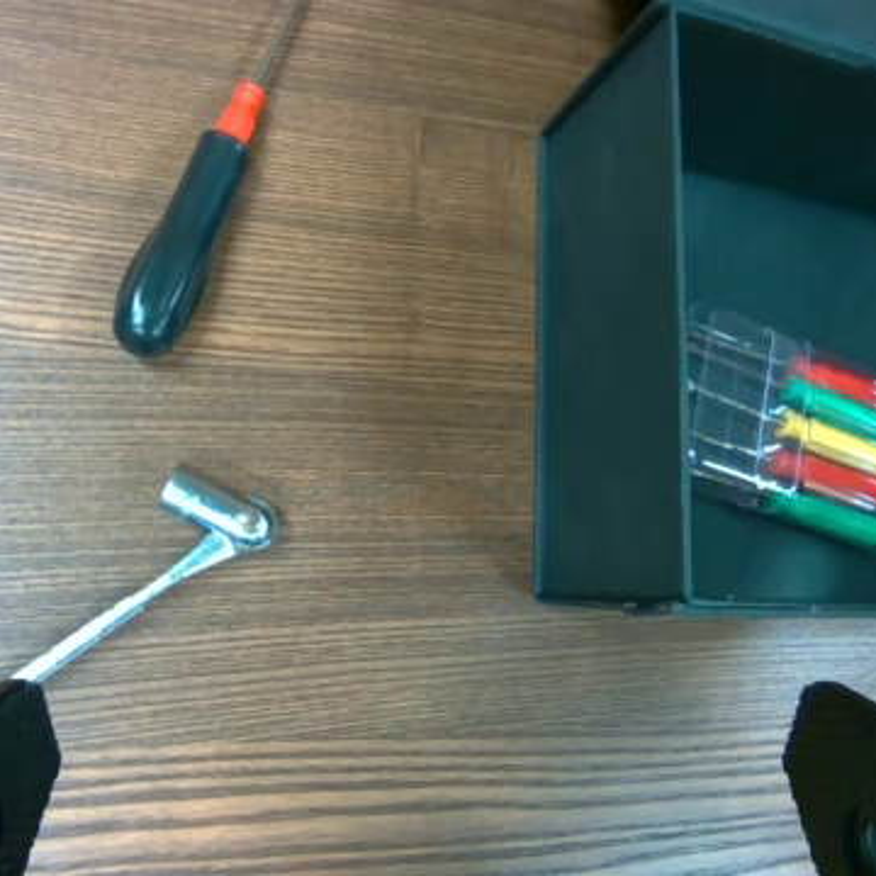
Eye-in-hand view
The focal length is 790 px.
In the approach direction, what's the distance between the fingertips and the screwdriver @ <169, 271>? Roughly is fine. 16 cm in the pointing direction.
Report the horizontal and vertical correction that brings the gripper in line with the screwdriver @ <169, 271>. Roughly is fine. Go 8 cm to the left and 1 cm up.
